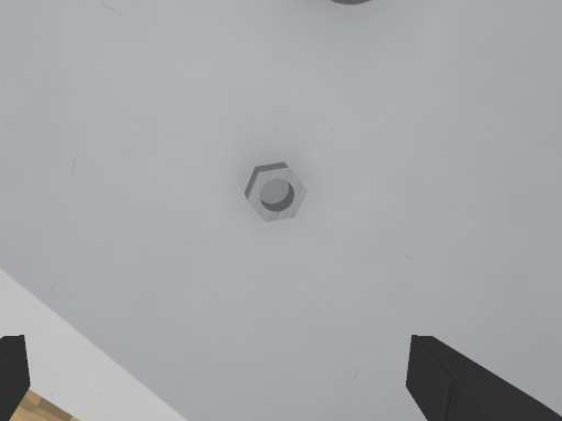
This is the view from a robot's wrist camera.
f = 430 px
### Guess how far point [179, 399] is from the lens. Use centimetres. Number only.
25.5

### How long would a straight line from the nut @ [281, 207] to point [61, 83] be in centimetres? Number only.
12.3

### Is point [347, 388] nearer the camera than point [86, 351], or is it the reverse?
point [86, 351]

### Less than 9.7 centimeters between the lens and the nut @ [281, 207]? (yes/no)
no

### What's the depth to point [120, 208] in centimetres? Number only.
21.4

